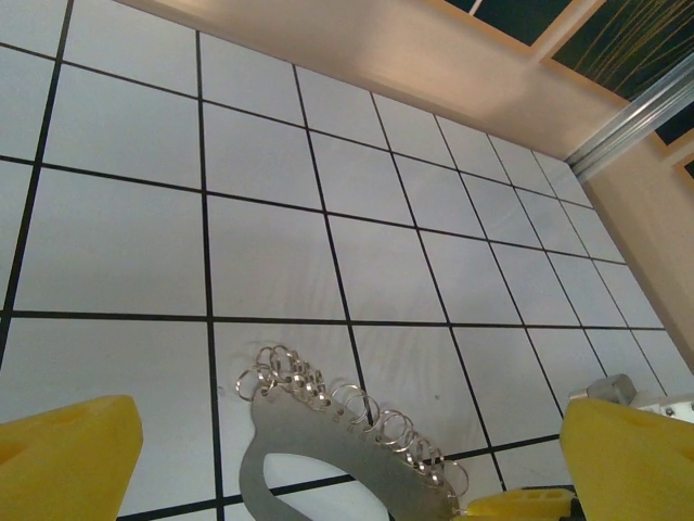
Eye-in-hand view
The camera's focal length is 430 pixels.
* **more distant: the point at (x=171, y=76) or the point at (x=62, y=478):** point at (x=171, y=76)
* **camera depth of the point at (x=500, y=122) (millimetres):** 642
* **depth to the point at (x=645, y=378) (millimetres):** 475
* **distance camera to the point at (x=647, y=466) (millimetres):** 69
